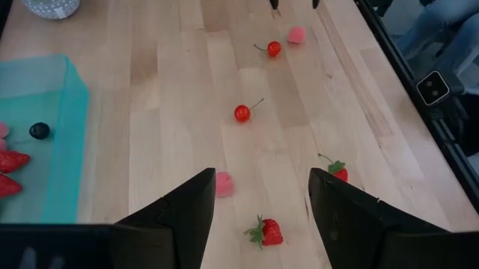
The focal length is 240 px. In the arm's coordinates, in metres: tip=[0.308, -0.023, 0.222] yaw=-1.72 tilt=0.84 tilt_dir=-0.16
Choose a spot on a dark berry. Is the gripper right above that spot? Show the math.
Dark berry: pixel (40, 129)
Spot straight below the gripper: (249, 236)
Error right in the image ≈ -0.306 m
Error up in the image ≈ 0.144 m
Image right, in the arm's axes = (cos(yaw), sin(yaw)) = (cos(-1.72), sin(-1.72)) = (-0.149, -0.989)
Image up, in the arm's axes = (-sin(yaw), cos(yaw)) = (0.989, -0.149)
Move = error right * image right + error up * image up = -0.306 * (-0.149, -0.989) + 0.144 * (0.989, -0.149) = (0.188, 0.281) m
New position = tip + move = (0.308, -0.023) + (0.188, 0.281) = (0.496, 0.258) m
Length of the move = sqrt(0.188^2 + 0.281^2) = 0.338 m
Lined up (within 0.02 m)? 0.338 >= 0.02, so no
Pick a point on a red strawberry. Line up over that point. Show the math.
Red strawberry: pixel (13, 159)
Spot straight below the gripper: (249, 236)
Error right in the image ≈ -0.326 m
Error up in the image ≈ 0.097 m
Image right, in the arm's axes = (cos(yaw), sin(yaw)) = (cos(-1.72), sin(-1.72)) = (-0.149, -0.989)
Image up, in the arm's axes = (-sin(yaw), cos(yaw)) = (0.989, -0.149)
Move = error right * image right + error up * image up = -0.326 * (-0.149, -0.989) + 0.097 * (0.989, -0.149) = (0.145, 0.308) m
New position = tip + move = (0.308, -0.023) + (0.145, 0.308) = (0.453, 0.285) m
Length of the move = sqrt(0.145^2 + 0.308^2) = 0.340 m
Already lined up (within 0.02 m)? 0.340 >= 0.02, so no
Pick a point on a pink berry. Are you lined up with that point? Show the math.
Pink berry: pixel (223, 178)
Spot straight below the gripper: (249, 236)
Error right in the image ≈ -0.034 m
Error up in the image ≈ 0.070 m
Image right, in the arm's axes = (cos(yaw), sin(yaw)) = (cos(-1.72), sin(-1.72)) = (-0.149, -0.989)
Image up, in the arm's axes = (-sin(yaw), cos(yaw)) = (0.989, -0.149)
Move = error right * image right + error up * image up = -0.034 * (-0.149, -0.989) + 0.070 * (0.989, -0.149) = (0.074, 0.023) m
New position = tip + move = (0.308, -0.023) + (0.074, 0.023) = (0.382, 0.000) m
Length of the move = sqrt(0.074^2 + 0.023^2) = 0.077 m
Lined up (within 0.02 m)? 0.077 >= 0.02, so no
